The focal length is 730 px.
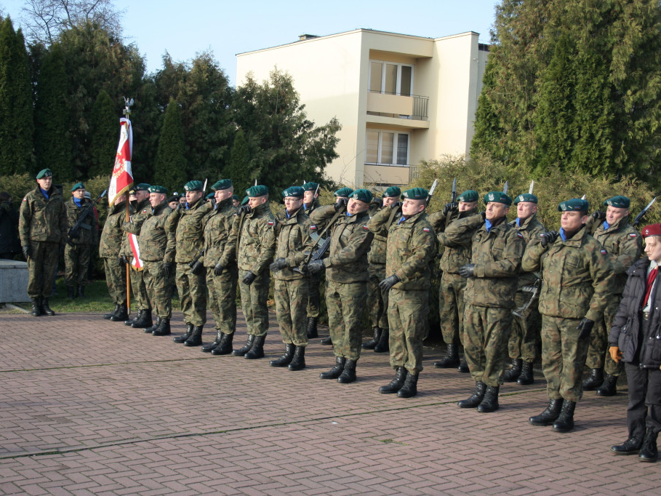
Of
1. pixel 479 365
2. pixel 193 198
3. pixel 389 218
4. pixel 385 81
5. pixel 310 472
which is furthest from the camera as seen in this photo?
pixel 385 81

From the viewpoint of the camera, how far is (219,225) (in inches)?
360

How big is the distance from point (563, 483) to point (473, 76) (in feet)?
84.8

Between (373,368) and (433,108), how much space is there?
23746 mm

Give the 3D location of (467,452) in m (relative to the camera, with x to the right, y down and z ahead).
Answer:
(1.03, 1.55, 5.57)

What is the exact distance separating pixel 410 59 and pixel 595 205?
21515 mm

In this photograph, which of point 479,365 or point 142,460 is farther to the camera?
point 479,365

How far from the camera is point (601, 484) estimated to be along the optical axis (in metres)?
4.99

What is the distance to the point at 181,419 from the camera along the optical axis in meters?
6.15

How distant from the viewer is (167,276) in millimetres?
9926

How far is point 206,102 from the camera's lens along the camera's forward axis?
24514 millimetres

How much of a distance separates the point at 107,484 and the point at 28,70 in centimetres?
1752

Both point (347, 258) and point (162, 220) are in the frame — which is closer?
point (347, 258)

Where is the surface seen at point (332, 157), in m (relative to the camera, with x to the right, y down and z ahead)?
(0.08, -3.25, 26.35)

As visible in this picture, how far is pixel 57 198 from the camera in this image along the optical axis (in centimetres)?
1187

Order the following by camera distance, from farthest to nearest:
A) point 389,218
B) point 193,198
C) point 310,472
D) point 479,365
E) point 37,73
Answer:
point 37,73 > point 193,198 > point 389,218 > point 479,365 > point 310,472

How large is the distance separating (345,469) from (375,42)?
25.7m

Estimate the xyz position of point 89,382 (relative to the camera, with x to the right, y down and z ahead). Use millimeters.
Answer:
(-2425, 1355, 7315)

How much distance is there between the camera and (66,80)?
20447mm

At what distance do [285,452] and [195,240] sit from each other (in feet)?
15.3

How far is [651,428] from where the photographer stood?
18.2 feet

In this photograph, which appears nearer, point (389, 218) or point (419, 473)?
point (419, 473)

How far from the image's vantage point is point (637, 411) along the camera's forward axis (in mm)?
5654
